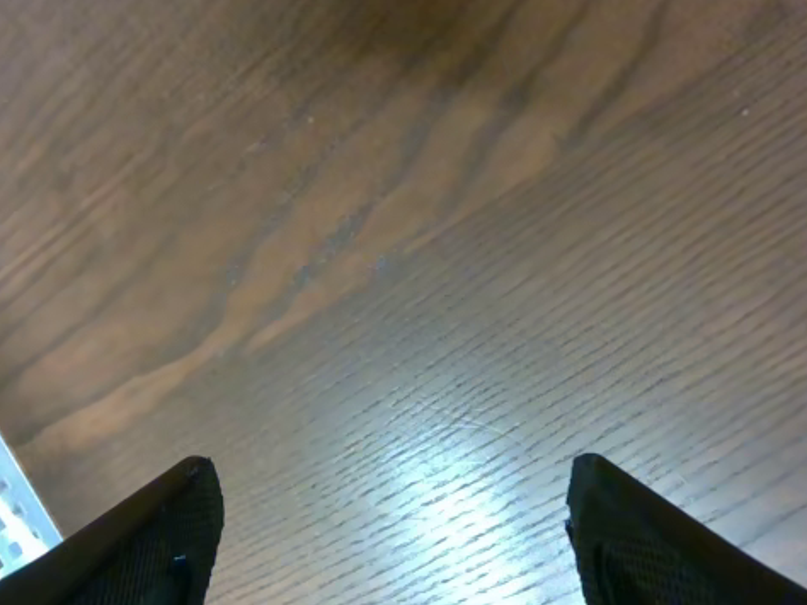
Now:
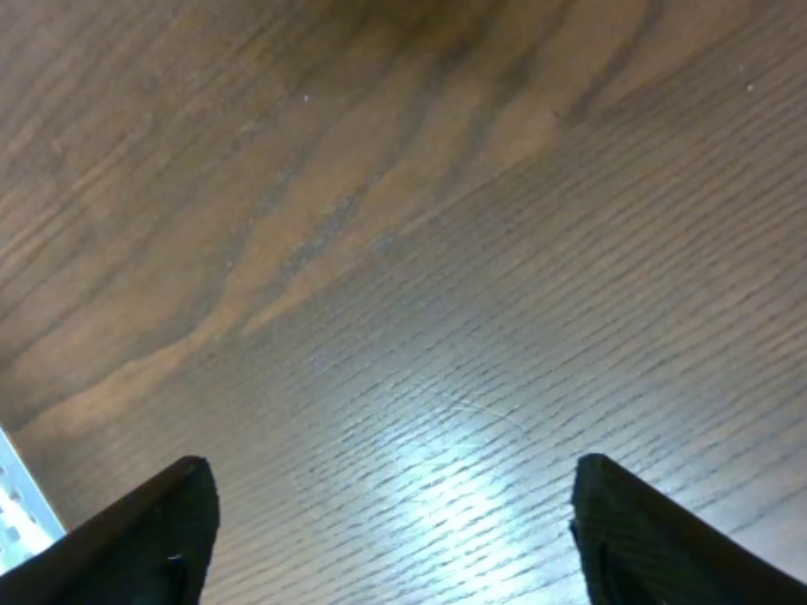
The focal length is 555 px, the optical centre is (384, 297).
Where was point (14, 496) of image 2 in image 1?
[17, 511]
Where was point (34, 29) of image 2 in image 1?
[45, 52]
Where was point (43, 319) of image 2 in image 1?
[48, 335]
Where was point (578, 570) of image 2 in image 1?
[576, 582]
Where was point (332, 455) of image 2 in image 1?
[334, 472]
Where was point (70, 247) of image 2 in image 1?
[77, 265]
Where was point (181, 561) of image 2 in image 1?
on the gripper
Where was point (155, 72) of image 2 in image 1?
[163, 94]
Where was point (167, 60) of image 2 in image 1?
[175, 82]
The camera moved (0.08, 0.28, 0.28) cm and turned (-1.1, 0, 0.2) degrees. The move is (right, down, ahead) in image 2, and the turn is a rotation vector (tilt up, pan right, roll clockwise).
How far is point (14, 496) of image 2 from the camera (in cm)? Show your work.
Same point in image 1: (17, 511)
Lens distortion: small
Without the rotation = (17, 511) rotated by (1.1, 0, -0.2) degrees = (20, 500)
Parallax in x = 20 - 14 = 6 px, too small to triangulate
Depth by eye: about 25.1 cm
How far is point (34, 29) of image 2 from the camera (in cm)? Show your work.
Same point in image 1: (45, 52)
Lens distortion: small
Without the rotation = (45, 52) rotated by (1.1, 0, -0.2) degrees = (41, 40)
Parallax in y = 40 - 29 = 11 px
Pixels from centre = 40 - 297 = -257 px
Depth = (focal length * move down - pixels from centre * move ahead) / parallax = (555 * 0.28 - (-257) * 0.28) / 11 = (155.4 - (-71.96)) / 11 = 227.36 / 11 = 20.7 cm
